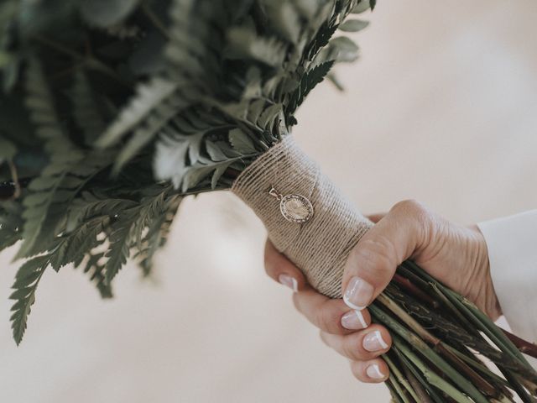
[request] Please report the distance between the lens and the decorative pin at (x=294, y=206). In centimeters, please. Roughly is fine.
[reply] About 42 cm.
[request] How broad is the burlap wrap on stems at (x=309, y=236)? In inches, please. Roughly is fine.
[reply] 2 in, roughly.
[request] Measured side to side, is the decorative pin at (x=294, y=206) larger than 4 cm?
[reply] no
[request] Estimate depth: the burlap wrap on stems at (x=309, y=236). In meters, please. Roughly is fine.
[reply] I'd say 0.43 m.
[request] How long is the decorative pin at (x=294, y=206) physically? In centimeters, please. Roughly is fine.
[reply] Approximately 3 cm.
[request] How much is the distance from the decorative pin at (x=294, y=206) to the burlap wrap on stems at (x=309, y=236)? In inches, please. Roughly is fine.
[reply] ~1 in
